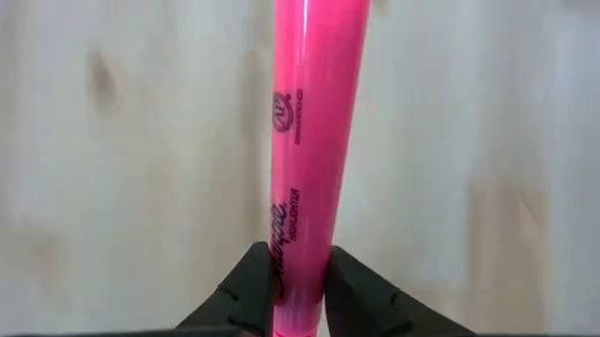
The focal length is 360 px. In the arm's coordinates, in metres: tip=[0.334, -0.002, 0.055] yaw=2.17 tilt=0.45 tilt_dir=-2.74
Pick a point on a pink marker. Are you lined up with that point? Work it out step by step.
Pink marker: at (312, 163)
Going straight down, the gripper lands at: (303, 260)
Error right in the image ≈ -0.004 m
Error up in the image ≈ 0.024 m
Image right, in the arm's axes = (cos(yaw), sin(yaw)) = (cos(2.17), sin(2.17)) = (-0.564, 0.826)
Image up, in the arm's axes = (-sin(yaw), cos(yaw)) = (-0.826, -0.564)
Move = error right * image right + error up * image up = -0.004 * (-0.564, 0.826) + 0.024 * (-0.826, -0.564) = (-0.018, -0.017) m
Goal = tip + move = (0.334, -0.002) + (-0.018, -0.017) = (0.316, -0.019) m
Length of the move = sqrt((-0.018)^2 + (-0.017)^2) = 0.025 m
Lined up (within 0.02 m)? 0.025 >= 0.02, so no
